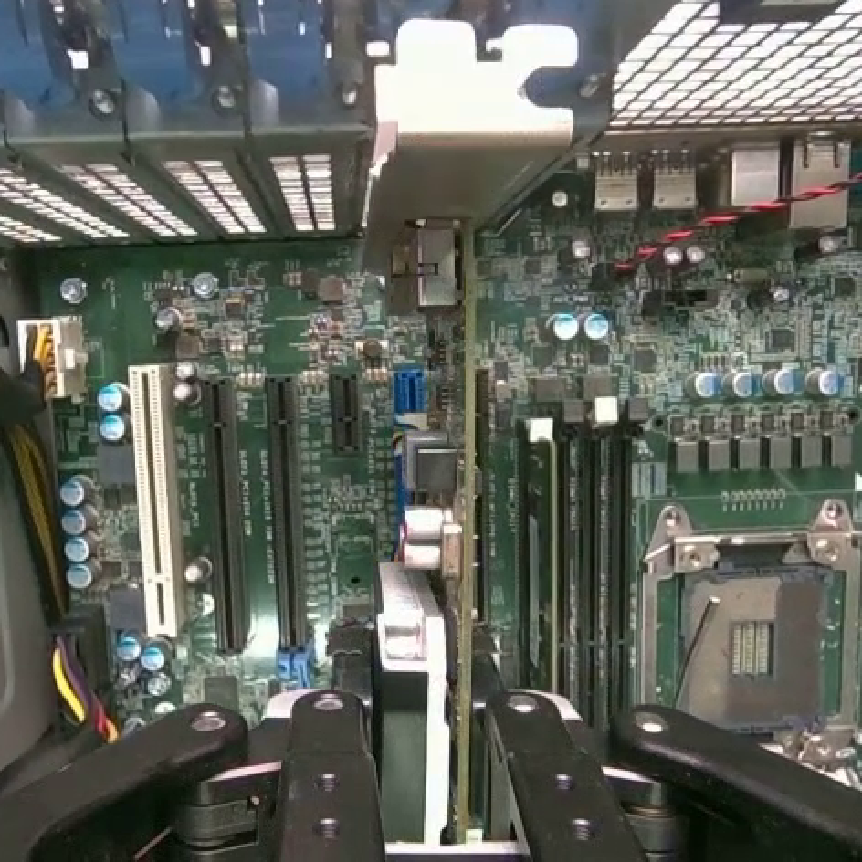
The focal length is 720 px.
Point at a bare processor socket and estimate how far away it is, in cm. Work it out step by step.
Pixel: (744, 625)
Edge pixels: (643, 617), (859, 617)
Size in pixels = 859 − 643 = 216 px
True size ≈ 7.6 cm
Distance = focal length × true size / size in pixels = 720 × 7.6 / 216 = 25.3 cm
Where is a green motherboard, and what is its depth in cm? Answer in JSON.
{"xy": [335, 316], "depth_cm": 23.2}
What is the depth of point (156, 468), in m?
0.22
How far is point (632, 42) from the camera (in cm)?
13.6
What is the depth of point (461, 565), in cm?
13.4
